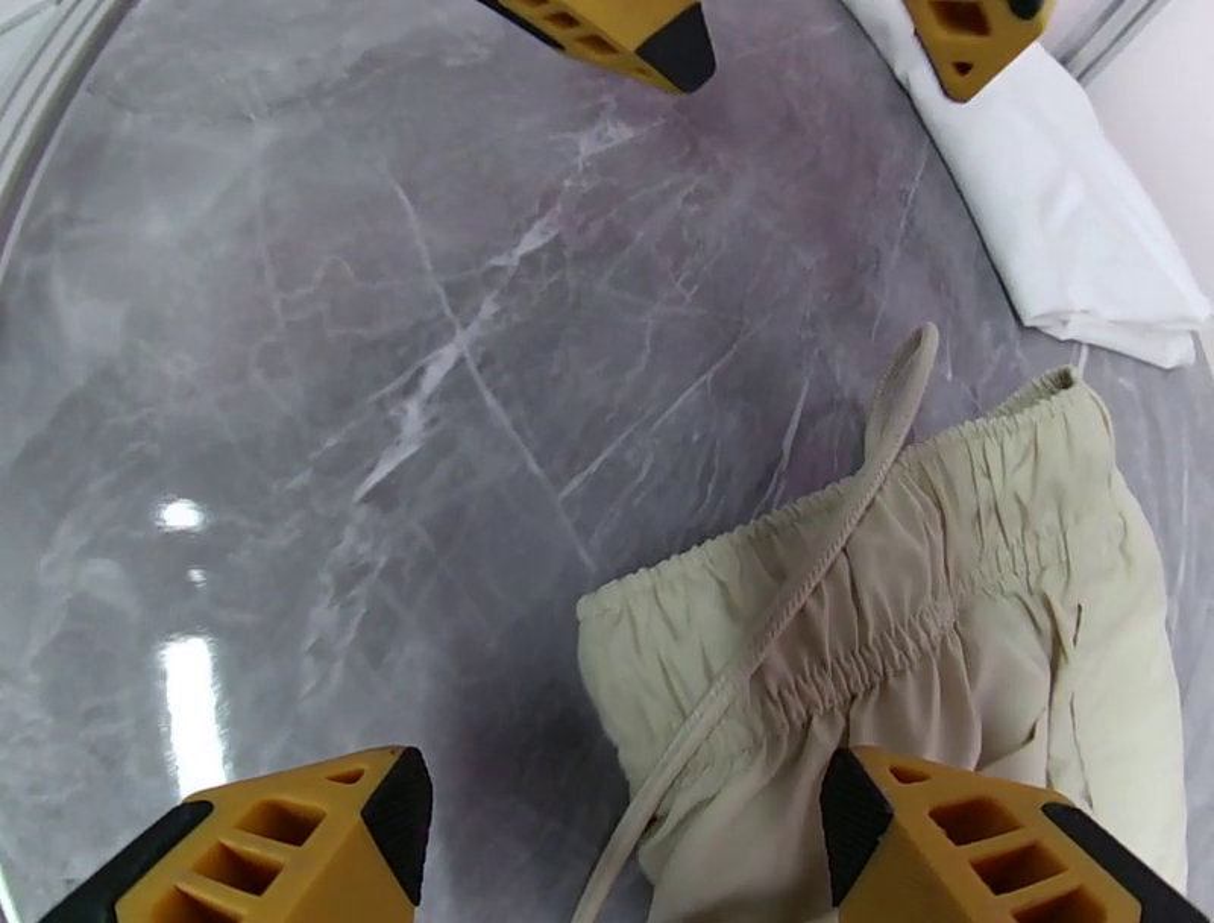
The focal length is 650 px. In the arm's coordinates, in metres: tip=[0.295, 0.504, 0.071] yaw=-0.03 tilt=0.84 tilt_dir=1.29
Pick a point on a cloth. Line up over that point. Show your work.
Cloth: pixel (1093, 270)
Spot straight below the gripper: (568, 745)
Gap right in the picture ~ 0.246 m
Gap up in the picture ~ 0.184 m
Picture right, in the arm's axes = (cos(yaw), sin(yaw)) = (cos(-0.03), sin(-0.03)) = (1.000, -0.030)
Picture up, in the arm's axes = (-sin(yaw), cos(yaw)) = (0.030, 1.000)
Move = gap right * picture right + gap up * picture up = 0.246 * (1.000, -0.030) + 0.184 * (0.030, 1.000) = (0.252, 0.177) m
Goal = tip + move = (0.295, 0.504) + (0.252, 0.177) = (0.547, 0.681) m
Length of the move = sqrt(0.252**2 + 0.177**2) = 0.308 m
Lined up already (within 0.02 m)? 0.308 >= 0.02, so no
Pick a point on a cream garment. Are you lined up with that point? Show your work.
Cream garment: pixel (955, 607)
Spot straight below the gripper: (568, 745)
Gap right in the picture ~ 0.082 m
Gap up in the picture ~ 0.028 m
Picture right, in the arm's axes = (cos(yaw), sin(yaw)) = (cos(-0.03), sin(-0.03)) = (1.000, -0.030)
Picture up, in the arm's axes = (-sin(yaw), cos(yaw)) = (0.030, 1.000)
Move = gap right * picture right + gap up * picture up = 0.082 * (1.000, -0.030) + 0.028 * (0.030, 1.000) = (0.083, 0.026) m
Goal = tip + move = (0.295, 0.504) + (0.083, 0.026) = (0.378, 0.530) m
Length of the move = sqrt(0.083**2 + 0.026**2) = 0.087 m
Lined up (within 0.02 m)? 0.087 >= 0.02, so no
